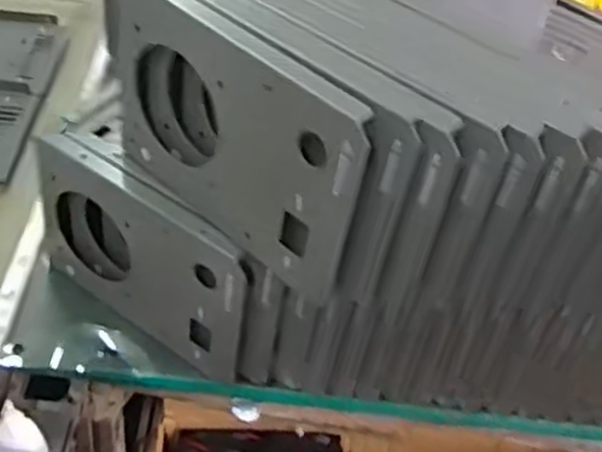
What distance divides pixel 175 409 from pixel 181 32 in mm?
516

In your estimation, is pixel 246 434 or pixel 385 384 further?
pixel 246 434

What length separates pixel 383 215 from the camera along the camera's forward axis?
0.48 metres

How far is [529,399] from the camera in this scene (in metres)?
0.65

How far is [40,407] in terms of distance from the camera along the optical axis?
69.9 centimetres

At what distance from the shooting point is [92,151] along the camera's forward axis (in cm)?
60.6

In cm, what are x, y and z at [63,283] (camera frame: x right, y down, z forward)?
(-20.9, 5.0, 69.2)

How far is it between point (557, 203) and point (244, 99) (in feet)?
0.63

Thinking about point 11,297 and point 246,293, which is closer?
point 246,293

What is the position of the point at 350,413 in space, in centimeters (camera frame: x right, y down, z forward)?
(4.2, 16.2, 69.8)

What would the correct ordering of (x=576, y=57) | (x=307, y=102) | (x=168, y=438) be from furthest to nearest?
(x=168, y=438) → (x=576, y=57) → (x=307, y=102)

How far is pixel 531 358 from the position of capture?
24.38 inches

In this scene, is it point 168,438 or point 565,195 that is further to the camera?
point 168,438

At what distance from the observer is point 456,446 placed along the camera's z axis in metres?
0.95

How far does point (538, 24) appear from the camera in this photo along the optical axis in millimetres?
754

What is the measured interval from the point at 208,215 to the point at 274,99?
12.2 centimetres

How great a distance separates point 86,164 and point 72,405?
24.3cm

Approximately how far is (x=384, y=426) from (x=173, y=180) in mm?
297

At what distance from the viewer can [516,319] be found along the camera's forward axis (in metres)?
0.59

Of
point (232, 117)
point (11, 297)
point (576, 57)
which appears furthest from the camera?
point (576, 57)

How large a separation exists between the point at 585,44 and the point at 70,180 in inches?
19.73

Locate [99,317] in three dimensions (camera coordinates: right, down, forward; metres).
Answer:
(-0.175, 0.079, 0.686)

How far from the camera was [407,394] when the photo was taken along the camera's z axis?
0.65 m
